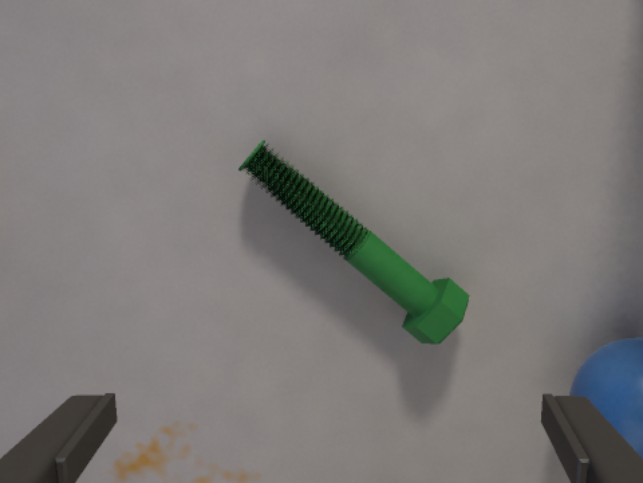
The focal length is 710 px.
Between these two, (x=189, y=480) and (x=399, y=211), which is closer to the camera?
(x=399, y=211)

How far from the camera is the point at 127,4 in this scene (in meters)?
0.205

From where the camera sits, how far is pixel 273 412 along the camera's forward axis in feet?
0.789

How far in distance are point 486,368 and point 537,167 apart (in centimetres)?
6.9

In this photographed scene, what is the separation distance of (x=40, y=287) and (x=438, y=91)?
0.139 meters

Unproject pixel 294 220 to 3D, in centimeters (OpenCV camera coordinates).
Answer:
(-0.8, -0.6, 22.1)

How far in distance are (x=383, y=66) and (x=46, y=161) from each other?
0.106m

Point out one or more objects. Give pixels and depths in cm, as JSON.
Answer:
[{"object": "bolt", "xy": [363, 250], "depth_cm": 20.7}]

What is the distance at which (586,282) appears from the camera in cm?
22.3

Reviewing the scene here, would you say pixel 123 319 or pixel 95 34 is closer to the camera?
pixel 95 34

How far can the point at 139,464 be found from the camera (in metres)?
0.248

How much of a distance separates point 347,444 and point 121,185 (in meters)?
0.114

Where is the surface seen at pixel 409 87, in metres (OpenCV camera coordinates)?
(0.026, -0.046, 0.208)

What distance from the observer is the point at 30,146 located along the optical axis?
0.218 m

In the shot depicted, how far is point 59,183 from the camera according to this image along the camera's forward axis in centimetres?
22.0

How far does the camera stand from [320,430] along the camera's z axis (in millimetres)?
242

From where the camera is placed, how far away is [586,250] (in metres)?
0.220
